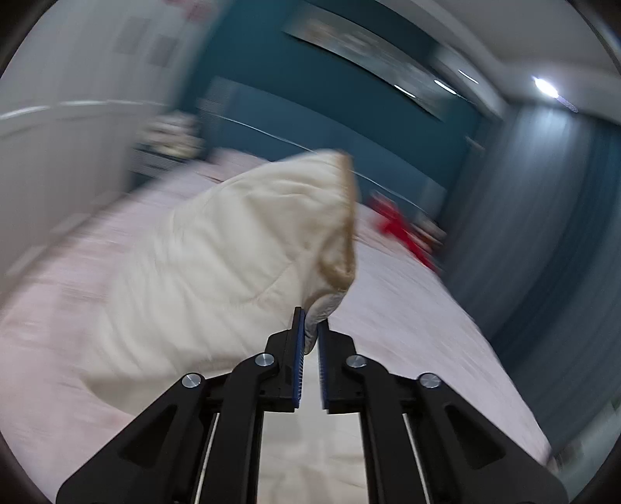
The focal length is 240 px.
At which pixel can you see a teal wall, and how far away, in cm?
[310,69], 128.9 cm

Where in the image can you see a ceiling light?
(545, 87)

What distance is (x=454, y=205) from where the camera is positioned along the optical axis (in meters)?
1.897

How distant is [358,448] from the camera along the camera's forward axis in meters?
0.289

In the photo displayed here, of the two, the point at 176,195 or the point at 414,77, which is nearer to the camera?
the point at 176,195

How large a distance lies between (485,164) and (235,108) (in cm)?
204.9

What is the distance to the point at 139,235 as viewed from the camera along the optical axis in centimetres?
47.3

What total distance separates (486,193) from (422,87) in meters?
1.003

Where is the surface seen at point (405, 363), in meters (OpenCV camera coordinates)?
(0.260, 0.306, 0.568)

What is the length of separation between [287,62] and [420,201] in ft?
4.970

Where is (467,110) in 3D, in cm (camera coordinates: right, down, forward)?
(133.8, -120.3, 143.5)

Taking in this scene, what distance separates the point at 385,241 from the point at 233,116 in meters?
1.309

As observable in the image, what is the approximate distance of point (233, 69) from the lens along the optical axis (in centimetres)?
123.4

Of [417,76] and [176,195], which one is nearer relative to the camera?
[176,195]

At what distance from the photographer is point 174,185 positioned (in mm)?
748

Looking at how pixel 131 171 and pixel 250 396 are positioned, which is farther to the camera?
pixel 131 171

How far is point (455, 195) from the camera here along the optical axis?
1875mm

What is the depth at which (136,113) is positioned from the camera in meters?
1.054

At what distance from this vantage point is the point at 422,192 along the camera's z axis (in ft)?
5.878
